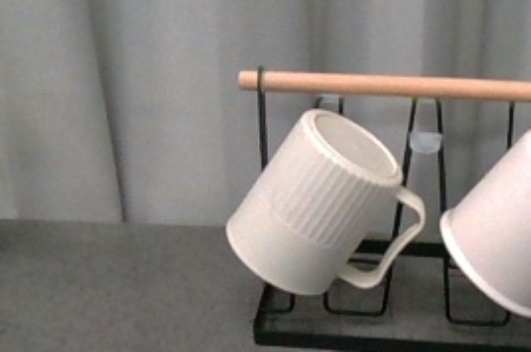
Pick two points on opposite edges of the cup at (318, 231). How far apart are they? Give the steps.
True size ≈ 11.4 cm
Opposite edges: (278, 288), (381, 144)
Size in pixels = √((381 - 278)² + (288 - 144)²) = 177 px
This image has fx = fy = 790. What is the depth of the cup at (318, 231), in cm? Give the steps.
Depth = focal length × true size / size in pixels = 790 × 11.4 / 177 = 50.9 cm
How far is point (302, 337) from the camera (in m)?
0.556
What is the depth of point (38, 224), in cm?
70.6
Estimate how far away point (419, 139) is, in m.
0.491
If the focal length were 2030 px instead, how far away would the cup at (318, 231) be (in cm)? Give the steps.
Depth = focal length × true size / size in pixels = 2030 × 11.4 / 177 = 130.7 cm
